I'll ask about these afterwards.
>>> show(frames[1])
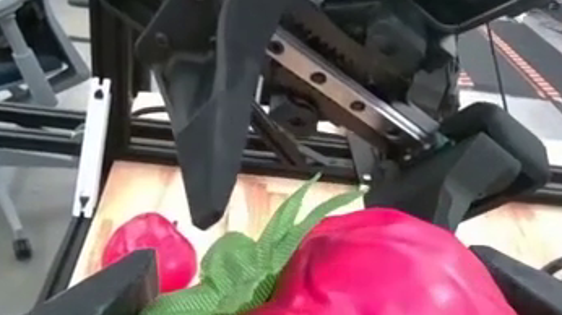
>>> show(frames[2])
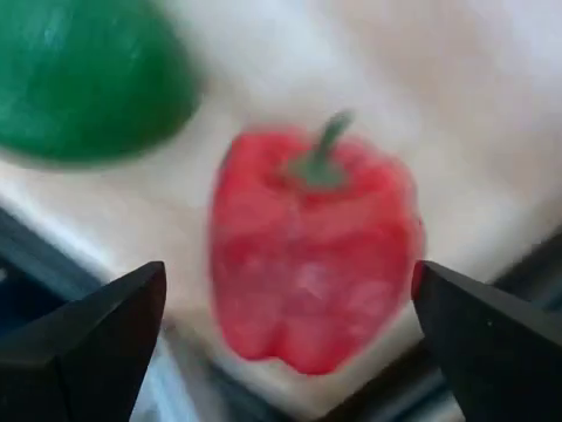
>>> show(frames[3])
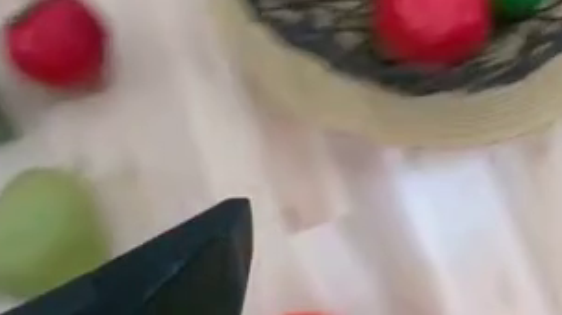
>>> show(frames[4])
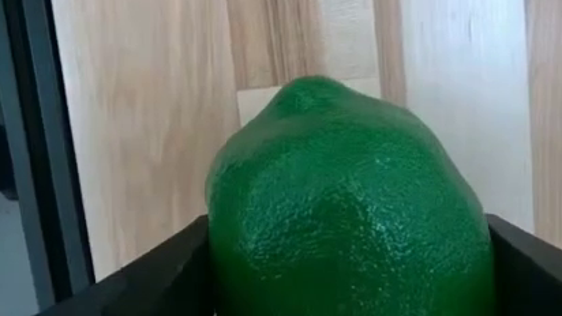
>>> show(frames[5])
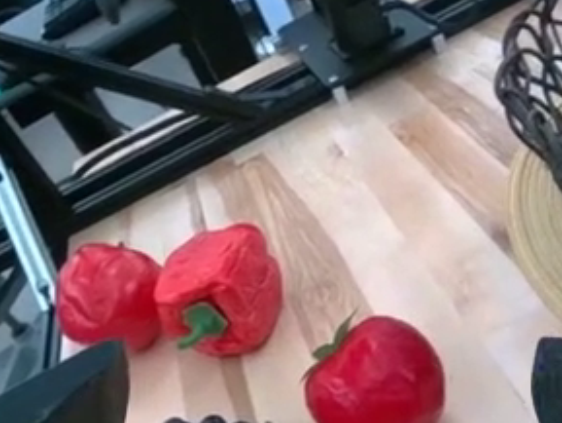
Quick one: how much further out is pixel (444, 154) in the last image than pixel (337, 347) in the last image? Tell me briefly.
Just about 194 mm.
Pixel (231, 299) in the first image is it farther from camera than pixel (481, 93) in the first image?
no
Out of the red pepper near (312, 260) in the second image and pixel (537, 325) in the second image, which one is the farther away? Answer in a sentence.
The red pepper near (312, 260) in the second image is deeper.
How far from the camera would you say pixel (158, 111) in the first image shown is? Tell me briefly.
713 mm.
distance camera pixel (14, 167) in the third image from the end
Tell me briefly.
458 mm, roughly.
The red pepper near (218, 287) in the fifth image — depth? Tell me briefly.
Somewhere near 378 mm.
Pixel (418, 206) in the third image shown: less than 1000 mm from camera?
yes
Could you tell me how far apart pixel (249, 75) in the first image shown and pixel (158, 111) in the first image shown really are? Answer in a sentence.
The distance is about 576 mm.
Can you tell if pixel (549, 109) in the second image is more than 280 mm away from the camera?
no
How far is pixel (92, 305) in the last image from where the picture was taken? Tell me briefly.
Maybe 412 mm.
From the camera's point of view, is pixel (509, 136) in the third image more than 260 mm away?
yes
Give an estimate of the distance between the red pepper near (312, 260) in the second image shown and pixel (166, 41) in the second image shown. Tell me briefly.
Looks like 75 mm.
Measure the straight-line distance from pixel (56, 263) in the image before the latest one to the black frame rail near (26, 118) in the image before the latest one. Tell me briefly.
roughly 46 mm
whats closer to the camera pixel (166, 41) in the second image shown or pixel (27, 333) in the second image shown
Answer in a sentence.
Pixel (27, 333) in the second image shown is nearer the lens.
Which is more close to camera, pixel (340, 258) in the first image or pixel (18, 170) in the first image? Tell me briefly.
Should be pixel (340, 258) in the first image.
